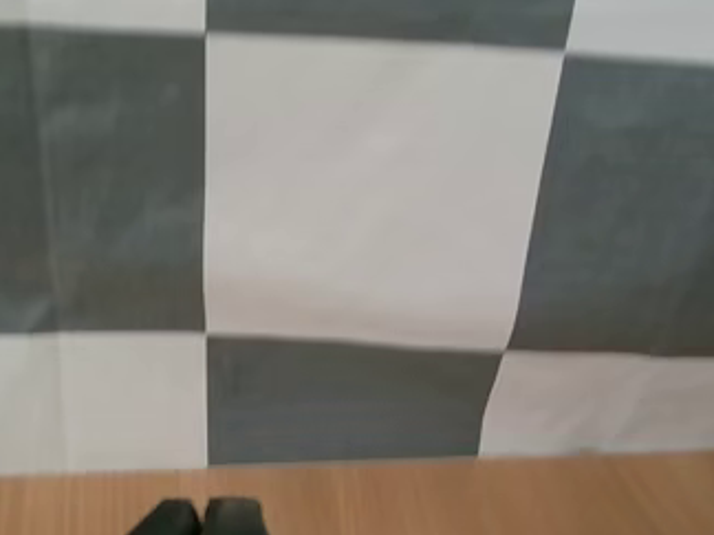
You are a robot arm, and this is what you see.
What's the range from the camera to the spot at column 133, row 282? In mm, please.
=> Roughly 420 millimeters.
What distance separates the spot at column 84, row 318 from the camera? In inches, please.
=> Roughly 16.8 inches.
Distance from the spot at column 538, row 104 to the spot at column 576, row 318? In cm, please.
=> Roughly 11.8 centimeters.
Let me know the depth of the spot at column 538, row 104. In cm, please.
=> Roughly 39.1 centimeters.
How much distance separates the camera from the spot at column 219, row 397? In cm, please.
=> Roughly 45.5 centimeters.
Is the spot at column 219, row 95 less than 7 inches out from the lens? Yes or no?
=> No.
